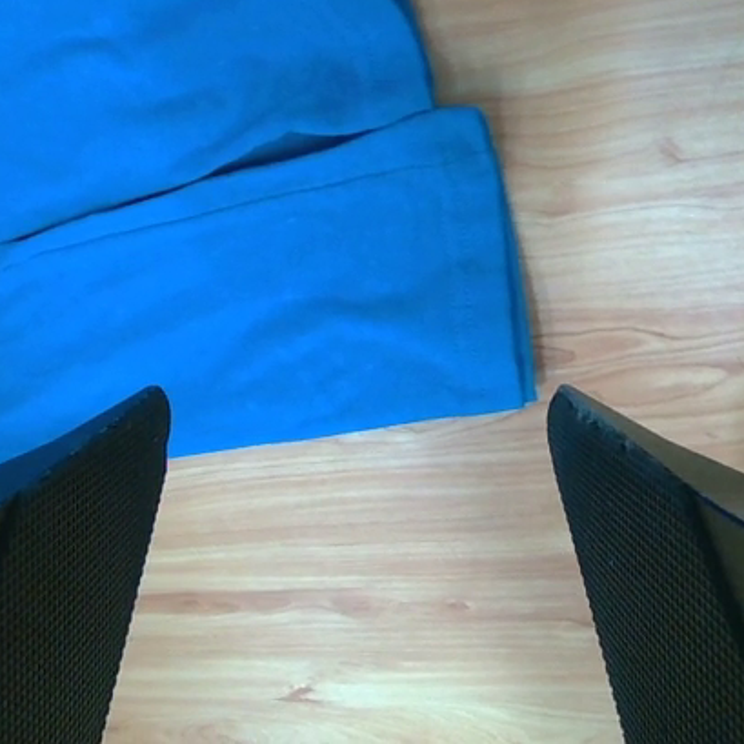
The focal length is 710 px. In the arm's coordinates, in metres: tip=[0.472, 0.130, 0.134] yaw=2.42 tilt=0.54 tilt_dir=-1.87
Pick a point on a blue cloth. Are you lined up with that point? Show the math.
Blue cloth: at (120, 144)
Where the gripper would land: (435, 256)
Offset right in the picture ≈ -0.117 m
Offset up in the picture ≈ 0.034 m
Picture right, in the arm's axes = (cos(yaw), sin(yaw)) = (cos(2.42), sin(2.42)) = (-0.751, 0.661)
Picture up, in the arm's axes = (-sin(yaw), cos(yaw)) = (-0.661, -0.751)
Move = offset right × picture right + offset up × picture up = -0.117 × (-0.751, 0.661) + 0.034 × (-0.661, -0.751) = (0.065, -0.103) m
Goal = tip + move = (0.472, 0.130) + (0.065, -0.103) = (0.537, 0.027) m
Distance to move = √(0.065² + (-0.103)²) = 0.122 m
Lined up (within 0.02 m)? 0.122 ≥ 0.02, so no
